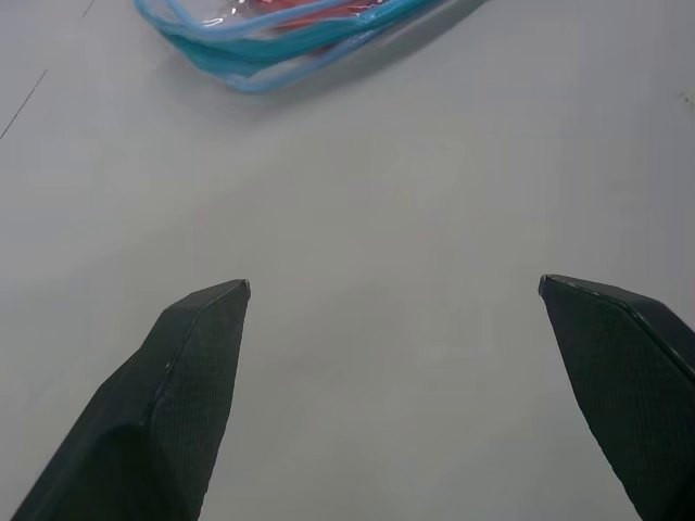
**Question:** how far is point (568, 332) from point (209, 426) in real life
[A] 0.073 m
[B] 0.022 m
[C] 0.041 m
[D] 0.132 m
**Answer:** [A] 0.073 m

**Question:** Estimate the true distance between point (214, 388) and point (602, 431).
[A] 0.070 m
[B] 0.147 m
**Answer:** [A] 0.070 m

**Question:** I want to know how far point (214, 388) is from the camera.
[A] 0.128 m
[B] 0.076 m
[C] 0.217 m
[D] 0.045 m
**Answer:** [B] 0.076 m

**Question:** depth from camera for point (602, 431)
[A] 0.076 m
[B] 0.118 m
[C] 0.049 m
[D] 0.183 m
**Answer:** [A] 0.076 m

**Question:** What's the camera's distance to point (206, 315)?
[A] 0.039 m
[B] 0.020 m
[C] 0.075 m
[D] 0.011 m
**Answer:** [C] 0.075 m

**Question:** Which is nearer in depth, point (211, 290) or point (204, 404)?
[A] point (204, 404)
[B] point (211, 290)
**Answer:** [A] point (204, 404)

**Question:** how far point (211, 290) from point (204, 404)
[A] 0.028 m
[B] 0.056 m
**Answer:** [A] 0.028 m

